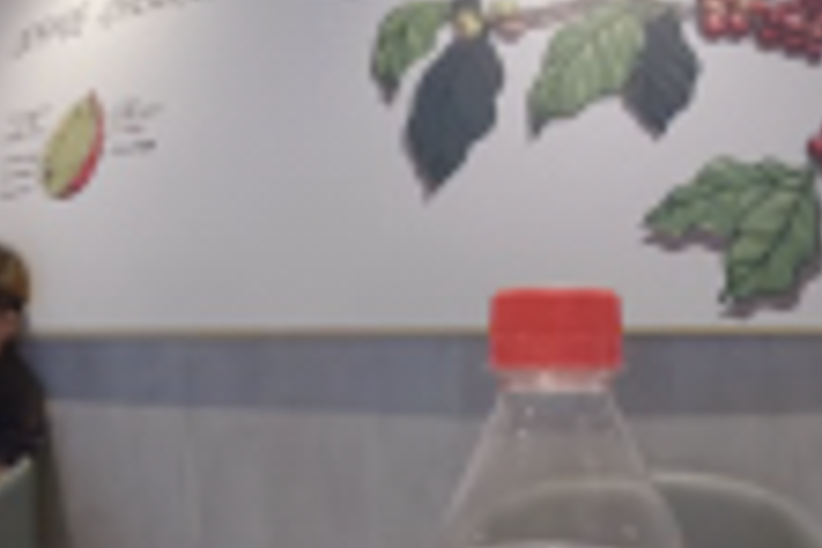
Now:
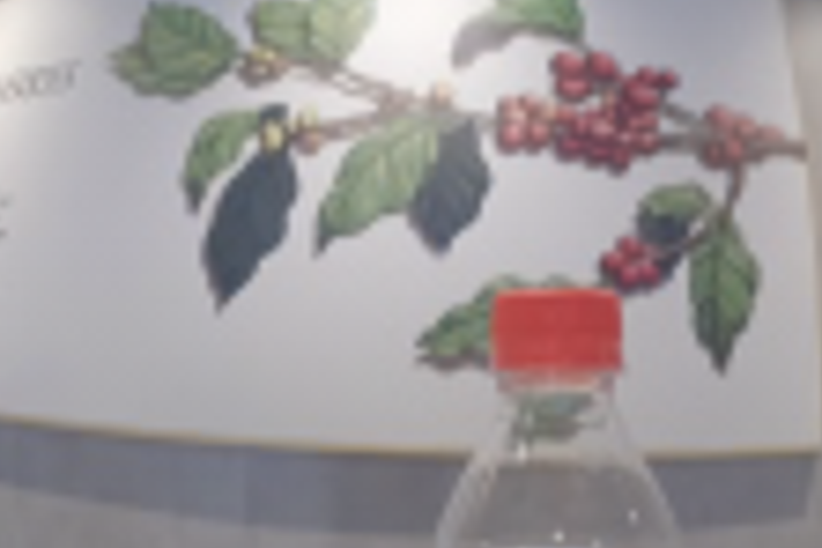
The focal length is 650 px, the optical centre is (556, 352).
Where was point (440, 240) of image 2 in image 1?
[656, 123]
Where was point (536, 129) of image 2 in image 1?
[735, 19]
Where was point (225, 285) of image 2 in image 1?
[433, 173]
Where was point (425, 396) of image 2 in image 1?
[655, 274]
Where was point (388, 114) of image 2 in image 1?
[588, 3]
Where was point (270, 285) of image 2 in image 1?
[483, 170]
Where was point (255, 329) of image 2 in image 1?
[470, 215]
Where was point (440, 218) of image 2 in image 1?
[654, 101]
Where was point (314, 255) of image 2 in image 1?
[530, 138]
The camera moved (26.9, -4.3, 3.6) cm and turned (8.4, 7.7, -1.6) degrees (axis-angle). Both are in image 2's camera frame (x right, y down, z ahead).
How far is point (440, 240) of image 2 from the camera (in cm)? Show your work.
Same point in image 1: (656, 123)
Lens distortion: too large to triangulate
Depth: about 126.0 cm
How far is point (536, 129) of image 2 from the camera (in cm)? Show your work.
Same point in image 1: (735, 19)
Lens distortion: too large to triangulate
Depth: about 132.1 cm
